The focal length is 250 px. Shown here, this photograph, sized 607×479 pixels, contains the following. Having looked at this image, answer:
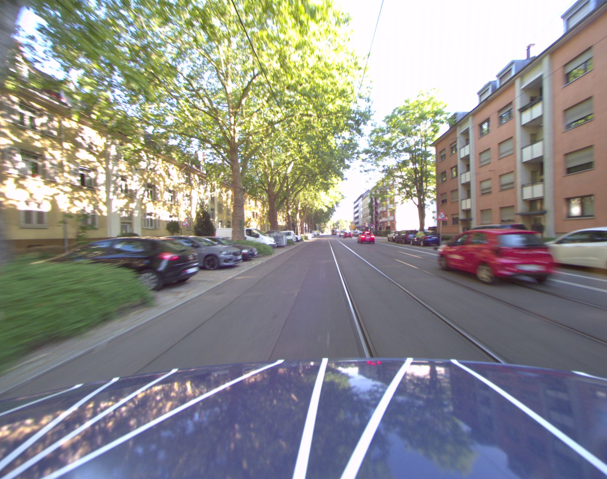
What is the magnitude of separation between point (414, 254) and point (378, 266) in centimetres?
598

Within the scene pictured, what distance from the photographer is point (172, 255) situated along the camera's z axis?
7.30 metres

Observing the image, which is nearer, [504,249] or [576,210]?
[504,249]

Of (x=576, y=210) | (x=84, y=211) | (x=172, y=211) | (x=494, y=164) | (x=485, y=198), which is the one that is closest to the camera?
(x=576, y=210)

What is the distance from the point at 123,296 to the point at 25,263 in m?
1.64

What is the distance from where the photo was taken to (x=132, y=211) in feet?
79.2

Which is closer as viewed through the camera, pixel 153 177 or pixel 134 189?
pixel 134 189

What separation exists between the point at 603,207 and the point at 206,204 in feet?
115

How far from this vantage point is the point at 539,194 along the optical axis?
1635 centimetres

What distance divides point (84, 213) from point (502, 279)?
25.3 meters

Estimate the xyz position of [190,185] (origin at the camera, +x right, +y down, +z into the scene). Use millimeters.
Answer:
(-14487, -7108, 34042)

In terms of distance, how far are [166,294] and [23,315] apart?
146 inches

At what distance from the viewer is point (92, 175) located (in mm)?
20667

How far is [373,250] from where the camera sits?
777 inches

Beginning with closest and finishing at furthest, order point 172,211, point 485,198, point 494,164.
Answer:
point 494,164 < point 485,198 < point 172,211

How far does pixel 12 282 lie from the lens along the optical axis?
4.64 metres

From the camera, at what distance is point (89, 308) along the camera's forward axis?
4.66m

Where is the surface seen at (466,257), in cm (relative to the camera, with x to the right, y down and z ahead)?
(486, 52, 697)

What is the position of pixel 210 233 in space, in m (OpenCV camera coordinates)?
(-11.25, -0.76, 32.09)

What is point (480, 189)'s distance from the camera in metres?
23.4

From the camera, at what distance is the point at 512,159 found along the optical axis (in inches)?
748

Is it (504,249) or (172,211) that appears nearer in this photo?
(504,249)

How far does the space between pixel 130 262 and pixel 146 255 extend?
42 cm
